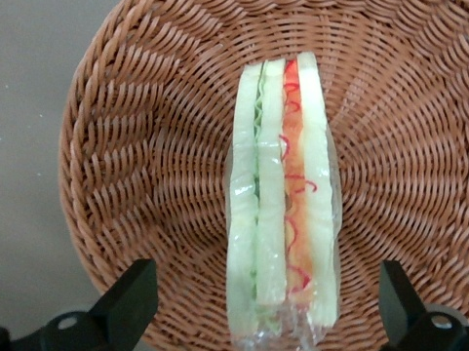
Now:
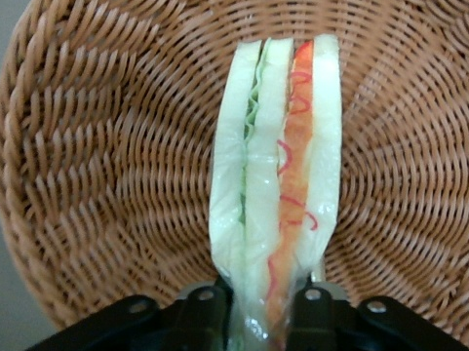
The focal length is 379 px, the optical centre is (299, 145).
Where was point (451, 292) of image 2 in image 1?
[443, 257]
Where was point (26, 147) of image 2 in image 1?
[86, 166]
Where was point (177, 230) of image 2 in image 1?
[208, 226]
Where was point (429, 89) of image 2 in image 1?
[403, 89]
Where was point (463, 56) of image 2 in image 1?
[428, 59]
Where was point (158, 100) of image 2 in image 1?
[184, 120]
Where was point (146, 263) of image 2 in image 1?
[184, 258]
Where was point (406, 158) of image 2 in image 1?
[390, 147]
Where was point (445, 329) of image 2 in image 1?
[440, 288]
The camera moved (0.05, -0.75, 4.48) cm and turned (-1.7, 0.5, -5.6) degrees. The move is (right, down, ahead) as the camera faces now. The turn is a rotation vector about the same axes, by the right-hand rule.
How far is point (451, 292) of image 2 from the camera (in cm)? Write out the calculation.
Same point in image 1: (443, 257)
Lens distortion: small
Without the rotation = (443, 257) rotated by (1.7, -0.5, 5.6) degrees = (427, 258)
Shift in y = 258 − 292 = -34 px
Pixels from centre = 258 − 145 = 113 px
Depth = (focal length × move down − pixels from centre × move ahead) / shift = (379 × (-0.75) − 113 × 4.48) / (-34) = (-284.25 − 506.24) / (-34) = -790.49 / (-34) = 23.2 cm
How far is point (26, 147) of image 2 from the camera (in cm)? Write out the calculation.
Same point in image 1: (86, 166)
Lens distortion: small
Without the rotation = (86, 166) rotated by (1.7, -0.5, 5.6) degrees = (81, 134)
Shift in x = 81 − 26 = 55 px
Pixels from centre = 81 − 299 = -218 px
Depth = (focal length × move right − pixels from centre × move ahead) / shift = (379 × 0.05 − (-218) × 4.48) / 55 = (18.95 − (-976.64)) / 55 = 995.59 / 55 = 18.1 cm
